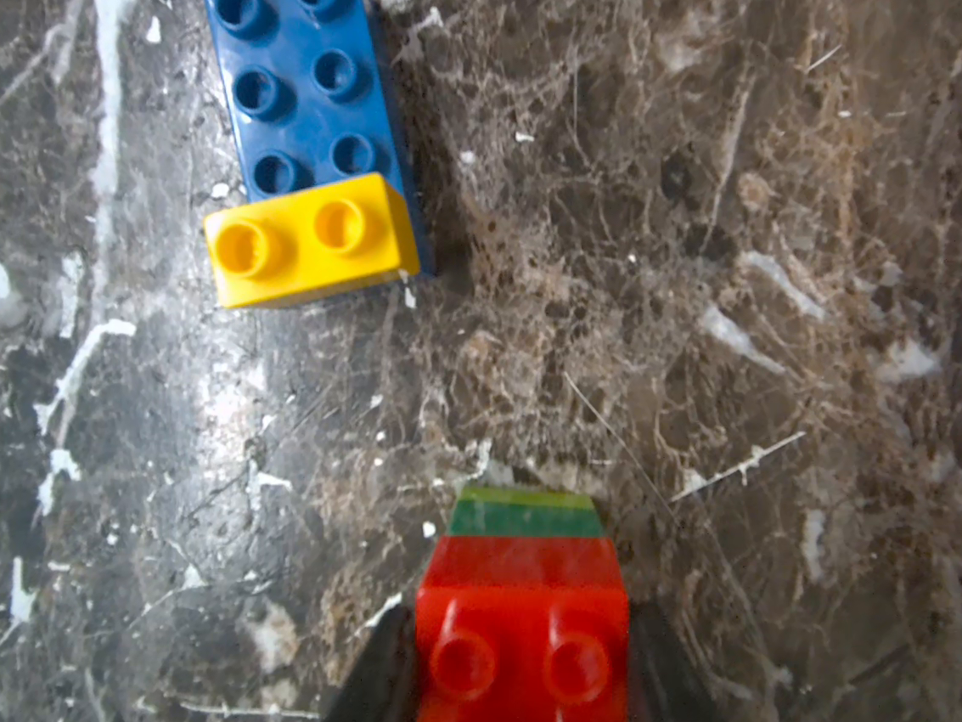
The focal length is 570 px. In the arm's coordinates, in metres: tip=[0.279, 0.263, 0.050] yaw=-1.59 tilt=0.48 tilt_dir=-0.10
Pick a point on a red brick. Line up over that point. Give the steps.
Red brick: at (523, 688)
Where the gripper would land: (527, 637)
Error right in the image ≈ -0.001 m
Error up in the image ≈ -0.001 m
Image right, in the arm's axes = (cos(yaw), sin(yaw)) = (cos(-1.59), sin(-1.59)) = (-0.019, -1.000)
Image up, in the arm's axes = (-sin(yaw), cos(yaw)) = (1.000, -0.019)
Move = error right × image right + error up × image up = -0.001 × (-0.019, -1.000) + (-0.001) × (1.000, -0.019) = (-0.001, 0.001) m
New position = tip + move = (0.279, 0.263) + (-0.001, 0.001) = (0.278, 0.264) m
Distance to move = √((-0.001)² + 0.001²) = 0.001 m
Already lined up (within 0.02 m)? 0.001 < 0.02, so yes
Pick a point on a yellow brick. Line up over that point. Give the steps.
Yellow brick: at (311, 242)
Where the gripper would land: (527, 637)
Error right in the image ≈ -0.038 m
Error up in the image ≈ 0.061 m
Image right, in the arm's axes = (cos(yaw), sin(yaw)) = (cos(-1.59), sin(-1.59)) = (-0.019, -1.000)
Image up, in the arm's axes = (-sin(yaw), cos(yaw)) = (1.000, -0.019)
Move = error right × image right + error up × image up = -0.038 × (-0.019, -1.000) + 0.061 × (1.000, -0.019) = (0.062, 0.037) m
New position = tip + move = (0.279, 0.263) + (0.062, 0.037) = (0.341, 0.300) m
Distance to move = √(0.062² + 0.037²) = 0.072 m
Already lined up (within 0.02 m)? 0.072 ≥ 0.02, so no
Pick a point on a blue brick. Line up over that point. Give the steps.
Blue brick: at (300, 69)
Where the gripper would land: (527, 637)
Error right in the image ≈ -0.047 m
Error up in the image ≈ 0.096 m
Image right, in the arm's axes = (cos(yaw), sin(yaw)) = (cos(-1.59), sin(-1.59)) = (-0.019, -1.000)
Image up, in the arm's axes = (-sin(yaw), cos(yaw)) = (1.000, -0.019)
Move = error right × image right + error up × image up = -0.047 × (-0.019, -1.000) + 0.096 × (1.000, -0.019) = (0.097, 0.045) m
New position = tip + move = (0.279, 0.263) + (0.097, 0.045) = (0.376, 0.308) m
Distance to move = √(0.097² + 0.045²) = 0.107 m
Already lined up (within 0.02 m)? 0.107 ≥ 0.02, so no
